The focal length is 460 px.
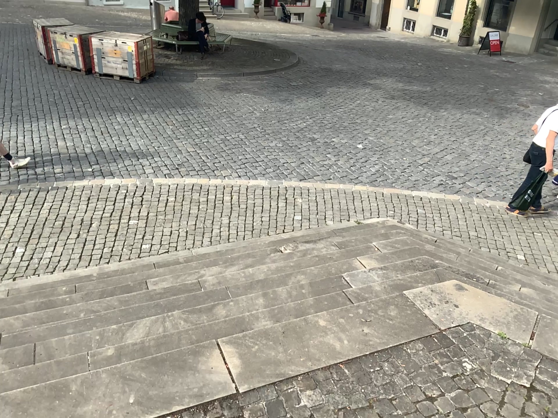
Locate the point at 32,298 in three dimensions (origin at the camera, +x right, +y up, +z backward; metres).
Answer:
(-1.89, -0.70, -3.63)

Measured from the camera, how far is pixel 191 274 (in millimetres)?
3902

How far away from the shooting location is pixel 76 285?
12.8 ft

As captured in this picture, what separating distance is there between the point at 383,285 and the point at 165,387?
152 cm

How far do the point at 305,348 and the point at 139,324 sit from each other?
1038 millimetres

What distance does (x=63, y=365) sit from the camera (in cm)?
228

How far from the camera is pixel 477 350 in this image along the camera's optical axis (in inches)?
96.0

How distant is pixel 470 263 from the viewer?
3.57 m

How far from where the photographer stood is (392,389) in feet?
7.16

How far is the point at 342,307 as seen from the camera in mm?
2768

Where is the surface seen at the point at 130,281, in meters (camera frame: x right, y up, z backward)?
(-1.20, -0.60, -3.87)

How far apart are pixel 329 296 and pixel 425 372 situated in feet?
2.65

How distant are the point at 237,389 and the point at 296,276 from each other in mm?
1423

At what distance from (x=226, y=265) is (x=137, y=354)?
179cm

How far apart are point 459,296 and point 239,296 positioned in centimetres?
142

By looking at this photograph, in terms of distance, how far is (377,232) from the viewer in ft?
15.5

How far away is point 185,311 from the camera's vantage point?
2961 millimetres

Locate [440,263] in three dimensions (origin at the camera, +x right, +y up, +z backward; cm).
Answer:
(124, -40, -346)
